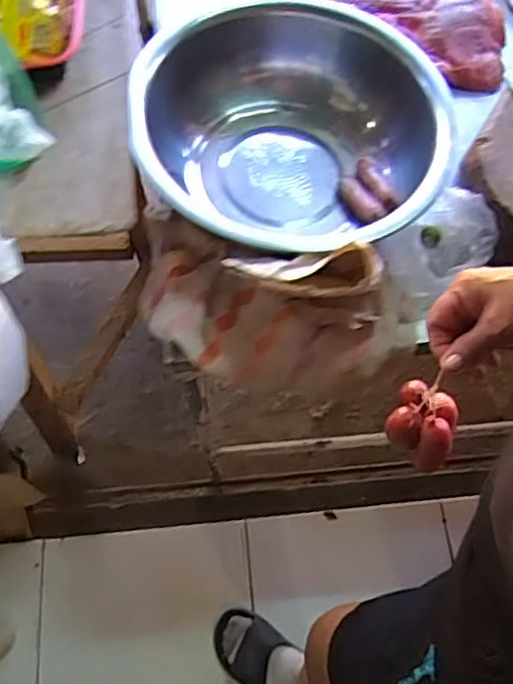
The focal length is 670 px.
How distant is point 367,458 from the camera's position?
1.394 metres

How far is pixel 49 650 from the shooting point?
3.941 ft

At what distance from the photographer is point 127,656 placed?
1.215m

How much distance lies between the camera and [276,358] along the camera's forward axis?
29.61 inches

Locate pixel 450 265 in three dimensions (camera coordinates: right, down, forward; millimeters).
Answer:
(232, -91, 786)

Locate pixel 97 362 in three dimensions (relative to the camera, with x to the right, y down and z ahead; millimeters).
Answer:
(-301, 37, 1274)

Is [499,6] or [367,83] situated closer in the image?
[367,83]

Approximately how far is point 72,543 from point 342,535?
1.674 ft

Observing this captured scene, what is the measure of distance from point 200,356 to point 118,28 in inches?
15.83

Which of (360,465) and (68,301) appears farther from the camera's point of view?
(68,301)

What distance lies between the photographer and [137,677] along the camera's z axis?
1210 mm

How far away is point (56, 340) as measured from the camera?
58.57 inches

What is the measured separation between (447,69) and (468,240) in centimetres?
30.0

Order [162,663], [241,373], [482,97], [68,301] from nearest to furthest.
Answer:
1. [241,373]
2. [482,97]
3. [162,663]
4. [68,301]

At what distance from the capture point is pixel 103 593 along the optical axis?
4.086 ft

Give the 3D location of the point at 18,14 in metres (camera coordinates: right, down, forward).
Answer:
(-0.242, -0.334, 0.664)

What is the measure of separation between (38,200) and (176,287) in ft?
0.571

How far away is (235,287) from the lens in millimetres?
754

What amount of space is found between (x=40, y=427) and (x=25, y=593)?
0.304 metres

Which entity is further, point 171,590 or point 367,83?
point 171,590

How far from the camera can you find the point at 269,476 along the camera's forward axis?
1.369 meters

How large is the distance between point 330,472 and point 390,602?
706mm

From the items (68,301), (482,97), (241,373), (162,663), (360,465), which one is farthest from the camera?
(68,301)
